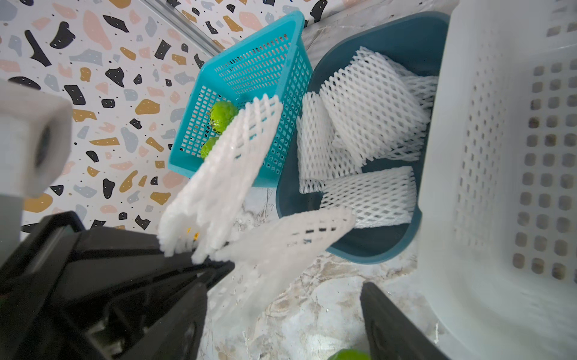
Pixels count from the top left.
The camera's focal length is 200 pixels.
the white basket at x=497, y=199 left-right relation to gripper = right
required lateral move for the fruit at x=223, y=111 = left
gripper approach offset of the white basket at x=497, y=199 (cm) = 8
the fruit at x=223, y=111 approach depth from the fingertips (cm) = 41
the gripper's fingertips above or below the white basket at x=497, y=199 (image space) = below
